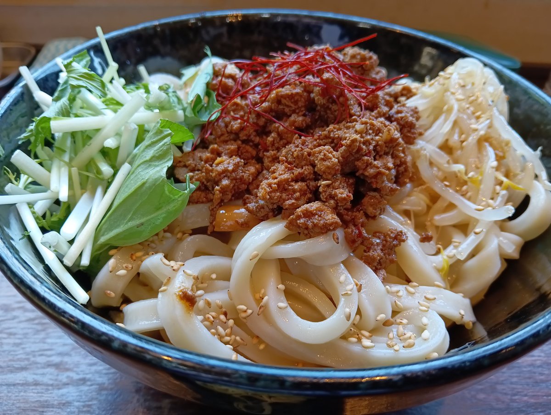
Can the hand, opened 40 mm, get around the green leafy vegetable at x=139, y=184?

Yep

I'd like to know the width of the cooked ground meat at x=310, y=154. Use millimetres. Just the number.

80

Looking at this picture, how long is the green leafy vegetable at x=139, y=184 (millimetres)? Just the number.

50

